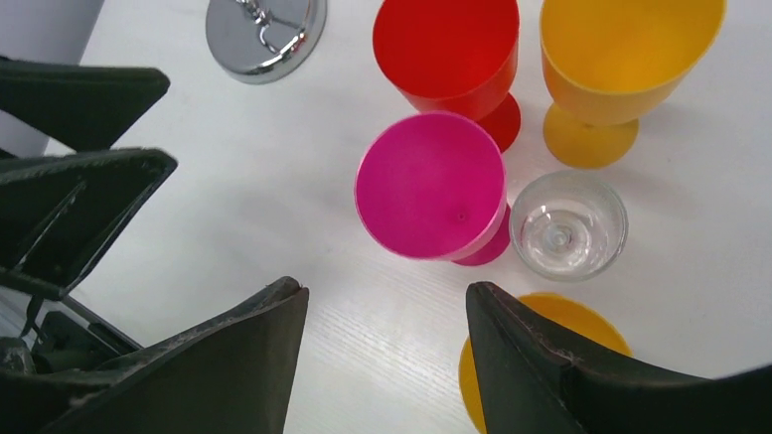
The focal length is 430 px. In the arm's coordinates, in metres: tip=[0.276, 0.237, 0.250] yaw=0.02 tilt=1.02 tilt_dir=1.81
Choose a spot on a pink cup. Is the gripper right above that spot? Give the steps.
Pink cup: at (431, 174)
Going straight down, the gripper lands at: (478, 287)
Error right in the picture ≈ -0.015 m
Error up in the picture ≈ 0.076 m
Picture right, in the arm's axes = (cos(yaw), sin(yaw)) = (cos(0.02), sin(0.02)) = (1.000, 0.020)
Picture up, in the arm's axes = (-sin(yaw), cos(yaw)) = (-0.020, 1.000)
Move = error right × picture right + error up × picture up = -0.015 × (1.000, 0.020) + 0.076 × (-0.020, 1.000) = (-0.017, 0.076) m
Target = tip + move = (0.276, 0.237) + (-0.017, 0.076) = (0.259, 0.313) m
Distance to move = √((-0.017)² + 0.076²) = 0.078 m
Lined up (within 0.02 m)? 0.078 ≥ 0.02, so no
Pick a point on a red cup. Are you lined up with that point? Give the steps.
Red cup: at (443, 40)
Going straight down, the gripper lands at: (478, 287)
Error right in the picture ≈ 0.001 m
Error up in the picture ≈ 0.150 m
Picture right, in the arm's axes = (cos(yaw), sin(yaw)) = (cos(0.02), sin(0.02)) = (1.000, 0.020)
Picture up, in the arm's axes = (-sin(yaw), cos(yaw)) = (-0.020, 1.000)
Move = error right × picture right + error up × picture up = 0.001 × (1.000, 0.020) + 0.150 × (-0.020, 1.000) = (-0.002, 0.150) m
Target = tip + move = (0.276, 0.237) + (-0.002, 0.150) = (0.274, 0.387) m
Distance to move = √((-0.002)² + 0.150²) = 0.150 m
Lined up (within 0.02 m)? 0.150 ≥ 0.02, so no
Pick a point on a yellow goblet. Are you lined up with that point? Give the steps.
Yellow goblet: at (625, 47)
Going straight down, the gripper lands at: (478, 287)
Error right in the picture ≈ 0.106 m
Error up in the picture ≈ 0.148 m
Picture right, in the arm's axes = (cos(yaw), sin(yaw)) = (cos(0.02), sin(0.02)) = (1.000, 0.020)
Picture up, in the arm's axes = (-sin(yaw), cos(yaw)) = (-0.020, 1.000)
Move = error right × picture right + error up × picture up = 0.106 × (1.000, 0.020) + 0.148 × (-0.020, 1.000) = (0.103, 0.150) m
Target = tip + move = (0.276, 0.237) + (0.103, 0.150) = (0.379, 0.387) m
Distance to move = √(0.103² + 0.150²) = 0.182 m
Lined up (within 0.02 m)? 0.182 ≥ 0.02, so no
